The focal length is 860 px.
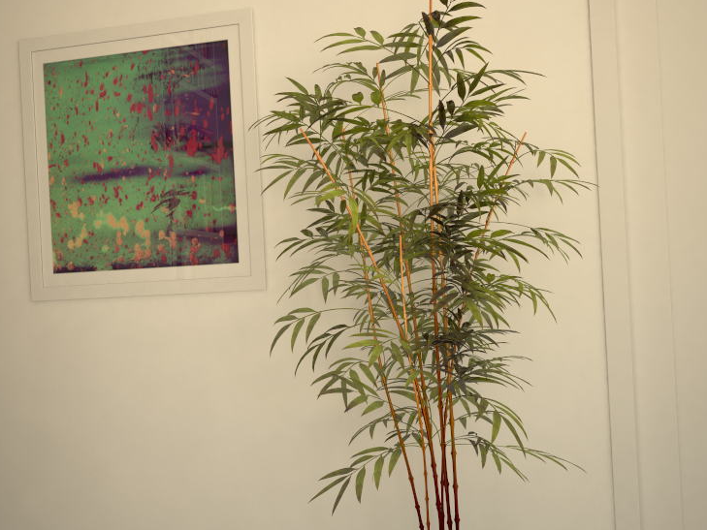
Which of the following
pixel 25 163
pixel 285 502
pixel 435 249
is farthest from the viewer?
pixel 25 163

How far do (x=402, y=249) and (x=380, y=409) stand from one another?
1.96 feet

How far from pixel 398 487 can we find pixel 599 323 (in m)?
0.76

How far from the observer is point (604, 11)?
97.1 inches

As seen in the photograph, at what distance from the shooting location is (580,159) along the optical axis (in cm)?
248

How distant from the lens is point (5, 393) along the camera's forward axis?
2.84 m

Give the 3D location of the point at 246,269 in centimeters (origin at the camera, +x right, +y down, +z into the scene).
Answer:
(-33, 2, 266)

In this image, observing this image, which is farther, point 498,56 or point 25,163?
point 25,163

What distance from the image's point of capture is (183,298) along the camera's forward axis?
8.92 feet

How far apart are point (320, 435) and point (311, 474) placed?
0.41 feet

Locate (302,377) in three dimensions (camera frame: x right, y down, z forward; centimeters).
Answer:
(-16, 35, 264)

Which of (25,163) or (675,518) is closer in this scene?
(675,518)

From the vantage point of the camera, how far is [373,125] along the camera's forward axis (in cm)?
241

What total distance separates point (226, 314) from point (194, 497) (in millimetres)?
597

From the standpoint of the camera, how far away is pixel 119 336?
9.06 ft

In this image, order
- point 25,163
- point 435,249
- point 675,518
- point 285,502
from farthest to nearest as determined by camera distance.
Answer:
point 25,163
point 285,502
point 675,518
point 435,249

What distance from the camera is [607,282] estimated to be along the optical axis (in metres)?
2.46

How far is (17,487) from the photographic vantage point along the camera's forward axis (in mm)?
2830

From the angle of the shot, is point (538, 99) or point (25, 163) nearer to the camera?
point (538, 99)

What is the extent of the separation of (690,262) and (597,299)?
0.27 m

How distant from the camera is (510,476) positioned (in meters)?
2.51

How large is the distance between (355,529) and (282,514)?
0.76 feet

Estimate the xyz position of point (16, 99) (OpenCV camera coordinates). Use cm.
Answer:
(-113, -56, 284)
